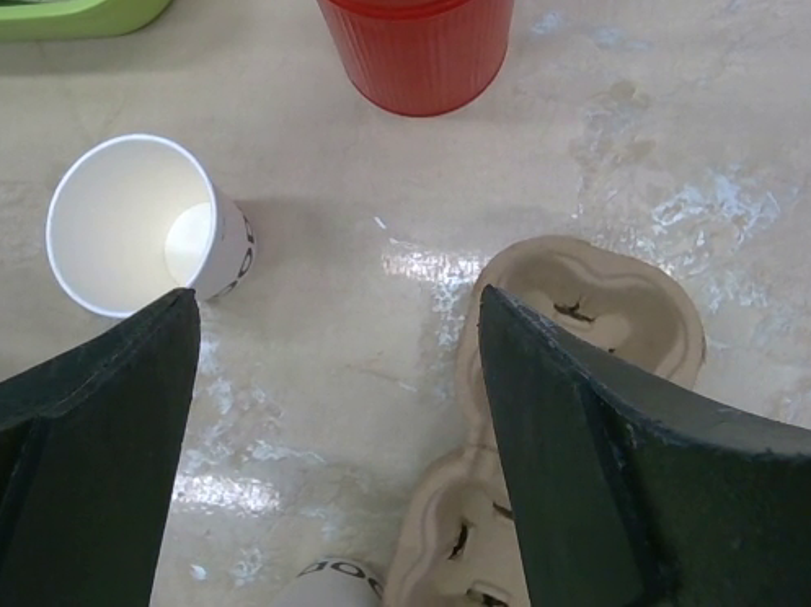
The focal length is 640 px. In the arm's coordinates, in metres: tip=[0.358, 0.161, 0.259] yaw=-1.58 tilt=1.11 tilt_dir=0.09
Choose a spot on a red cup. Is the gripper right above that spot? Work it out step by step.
Red cup: at (421, 51)
Going straight down, the gripper lands at: (417, 344)
Gap right in the image ≈ 0.014 m
Gap up in the image ≈ 0.133 m
Image right, in the arm's axes = (cos(yaw), sin(yaw)) = (cos(-1.58), sin(-1.58)) = (-0.009, -1.000)
Image up, in the arm's axes = (-sin(yaw), cos(yaw)) = (1.000, -0.009)
Move = gap right × image right + gap up × image up = 0.014 × (-0.009, -1.000) + 0.133 × (1.000, -0.009) = (0.133, -0.015) m
Goal = tip + move = (0.358, 0.161) + (0.133, -0.015) = (0.491, 0.146) m
Distance to move = √(0.133² + (-0.015)²) = 0.134 m
Lined up (within 0.02 m)? 0.134 ≥ 0.02, so no
